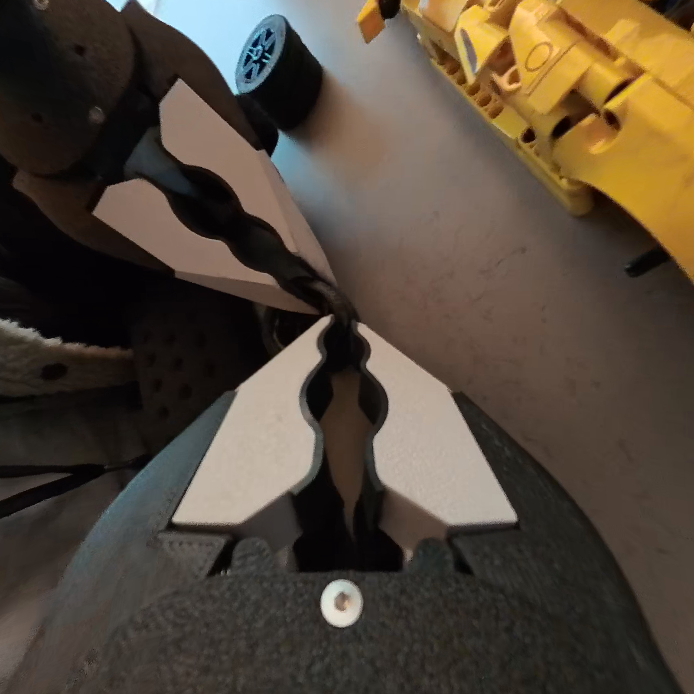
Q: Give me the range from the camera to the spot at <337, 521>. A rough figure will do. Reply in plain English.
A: Measured from the camera, the spot at <337, 521> is 15 centimeters away.
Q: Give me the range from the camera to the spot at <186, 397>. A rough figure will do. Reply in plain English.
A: Measured from the camera, the spot at <186, 397> is 20 centimeters away.
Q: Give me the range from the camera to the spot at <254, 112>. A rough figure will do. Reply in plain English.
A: Measured from the camera, the spot at <254, 112> is 18 centimeters away.
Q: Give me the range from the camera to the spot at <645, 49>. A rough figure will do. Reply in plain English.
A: Measured from the camera, the spot at <645, 49> is 8 centimeters away.
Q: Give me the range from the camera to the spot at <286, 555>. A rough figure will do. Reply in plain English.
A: Measured from the camera, the spot at <286, 555> is 15 centimeters away.
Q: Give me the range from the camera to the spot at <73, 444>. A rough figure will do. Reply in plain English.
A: Measured from the camera, the spot at <73, 444> is 28 centimeters away.
